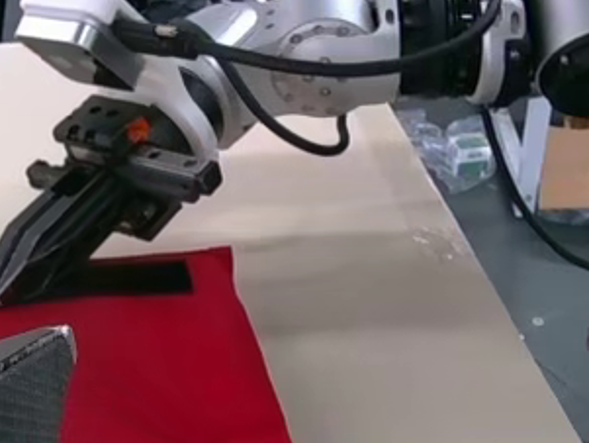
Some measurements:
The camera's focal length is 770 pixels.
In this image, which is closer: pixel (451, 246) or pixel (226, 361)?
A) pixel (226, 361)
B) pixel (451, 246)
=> A
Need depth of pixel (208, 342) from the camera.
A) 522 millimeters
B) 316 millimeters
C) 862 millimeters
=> B
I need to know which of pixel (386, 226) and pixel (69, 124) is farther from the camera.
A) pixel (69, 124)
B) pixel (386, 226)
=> B
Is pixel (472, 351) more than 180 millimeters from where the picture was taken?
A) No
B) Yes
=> B
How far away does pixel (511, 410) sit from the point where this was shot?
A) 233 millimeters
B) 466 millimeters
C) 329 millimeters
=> C
